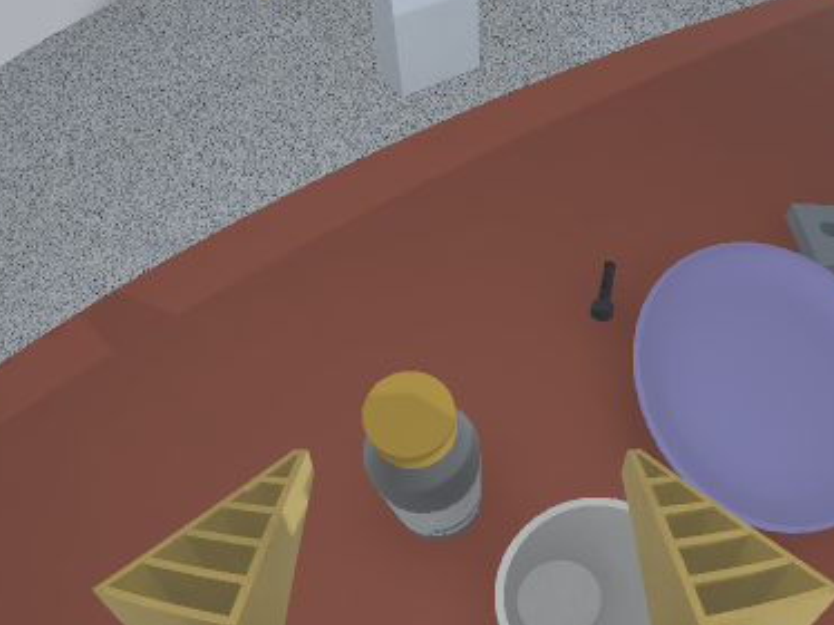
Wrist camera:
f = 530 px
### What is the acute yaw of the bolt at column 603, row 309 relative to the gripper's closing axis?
73 degrees.

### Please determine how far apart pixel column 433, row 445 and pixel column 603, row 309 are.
19cm.

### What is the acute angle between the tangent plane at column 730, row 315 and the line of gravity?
90 degrees.

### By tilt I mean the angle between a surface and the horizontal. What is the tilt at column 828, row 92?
0 degrees.

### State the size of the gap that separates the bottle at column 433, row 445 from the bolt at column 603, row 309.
12cm.

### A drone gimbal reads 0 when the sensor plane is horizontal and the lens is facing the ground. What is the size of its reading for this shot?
33 degrees.

